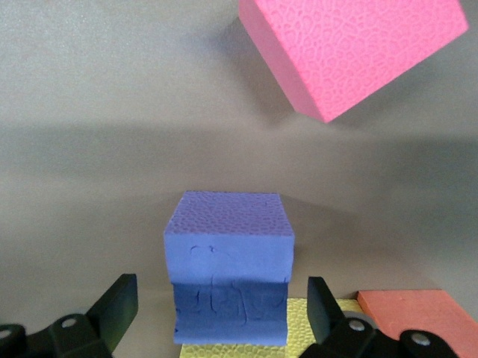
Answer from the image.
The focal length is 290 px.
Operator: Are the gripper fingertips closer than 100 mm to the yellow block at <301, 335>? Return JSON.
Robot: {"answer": true}
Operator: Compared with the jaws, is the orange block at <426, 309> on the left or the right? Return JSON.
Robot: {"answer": "right"}
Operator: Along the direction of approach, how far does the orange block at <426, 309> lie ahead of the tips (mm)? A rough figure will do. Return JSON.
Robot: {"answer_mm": 23}
